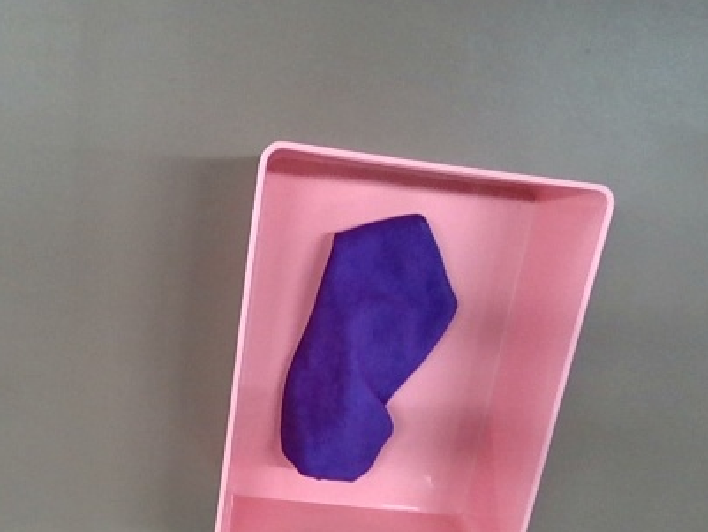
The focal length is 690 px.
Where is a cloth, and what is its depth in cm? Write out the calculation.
Pixel: (368, 343)
Edge pixels: (324, 480), (415, 214)
Size in pixels = sqrt((415 - 324)^2 + (480 - 214)^2) = 281 px
Real size ≈ 23.0 cm
Depth = focal length * real size / size in pixels = 690 * 23.0 / 281 = 56.5 cm
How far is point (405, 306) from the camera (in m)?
0.557
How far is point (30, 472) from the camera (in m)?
0.611
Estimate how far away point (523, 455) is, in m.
0.534
